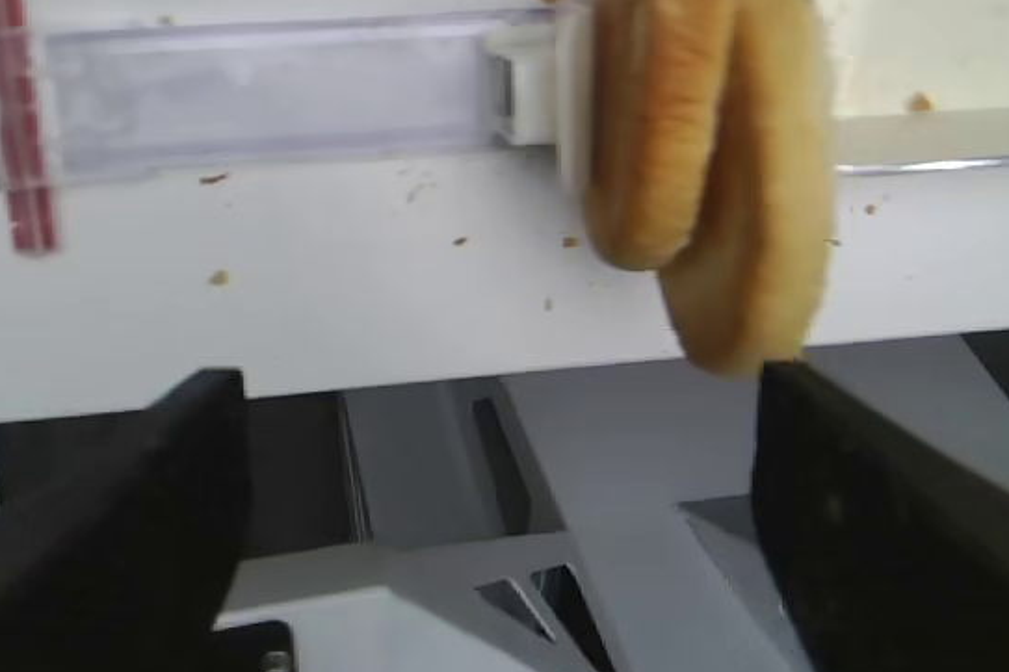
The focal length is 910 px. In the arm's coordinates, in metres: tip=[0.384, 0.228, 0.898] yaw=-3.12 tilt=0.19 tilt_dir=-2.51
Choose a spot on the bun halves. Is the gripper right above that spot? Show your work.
Bun halves: at (701, 97)
Spot straight below the gripper: (419, 198)
Offset right in the image ≈ 0.041 m
Offset up in the image ≈ 0.038 m
Image right, in the arm's axes = (cos(yaw), sin(yaw)) = (cos(-3.12), sin(-3.12)) = (-1.000, -0.022)
Image up, in the arm's axes = (-sin(yaw), cos(yaw)) = (0.022, -1.000)
Move = offset right × image right + offset up × image up = 0.041 × (-1.000, -0.022) + 0.038 × (0.022, -1.000) = (-0.040, -0.039) m
Goal = tip + move = (0.384, 0.228) + (-0.040, -0.039) = (0.344, 0.189) m
Length of the move = √((-0.040)² + (-0.039)²) = 0.056 m
Lined up (within 0.02 m)? 0.056 ≥ 0.02, so no
